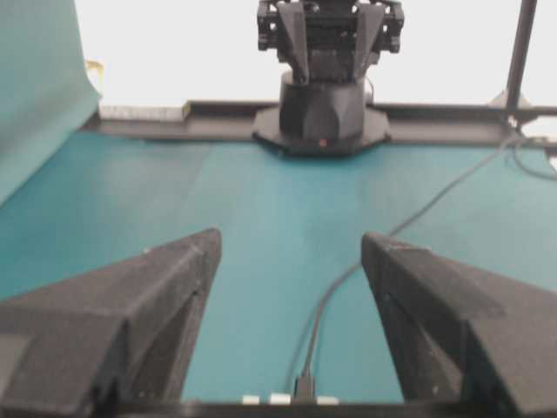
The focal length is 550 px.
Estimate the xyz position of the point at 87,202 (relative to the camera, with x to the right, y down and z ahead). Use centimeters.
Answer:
(-21.5, -0.4, 65.2)

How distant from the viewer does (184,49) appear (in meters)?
1.12

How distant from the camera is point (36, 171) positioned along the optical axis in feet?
2.40

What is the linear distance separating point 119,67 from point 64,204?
64.8cm

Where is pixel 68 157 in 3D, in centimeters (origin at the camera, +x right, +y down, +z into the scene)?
(-28.0, -6.8, 77.0)

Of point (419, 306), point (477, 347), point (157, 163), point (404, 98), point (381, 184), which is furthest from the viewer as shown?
point (404, 98)

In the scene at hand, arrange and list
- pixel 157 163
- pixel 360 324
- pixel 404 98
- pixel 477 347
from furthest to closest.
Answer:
pixel 404 98
pixel 157 163
pixel 360 324
pixel 477 347

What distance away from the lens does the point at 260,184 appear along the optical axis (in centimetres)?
68.6

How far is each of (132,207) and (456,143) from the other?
1.491ft

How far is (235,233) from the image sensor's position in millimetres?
587

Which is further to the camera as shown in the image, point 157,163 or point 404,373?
point 157,163

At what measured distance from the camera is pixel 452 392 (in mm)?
123

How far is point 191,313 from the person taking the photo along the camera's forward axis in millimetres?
142

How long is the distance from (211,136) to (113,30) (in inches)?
20.39

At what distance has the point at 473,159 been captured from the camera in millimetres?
736

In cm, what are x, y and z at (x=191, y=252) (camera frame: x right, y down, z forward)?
(-1.9, 1.1, 13.3)

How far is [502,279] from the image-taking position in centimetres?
11.3

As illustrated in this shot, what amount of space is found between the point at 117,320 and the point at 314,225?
1.686 ft

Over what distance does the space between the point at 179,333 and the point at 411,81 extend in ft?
3.27

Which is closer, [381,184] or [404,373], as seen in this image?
[404,373]

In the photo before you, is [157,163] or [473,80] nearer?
[157,163]

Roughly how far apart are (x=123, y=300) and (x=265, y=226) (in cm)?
50.1

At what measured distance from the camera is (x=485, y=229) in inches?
22.99
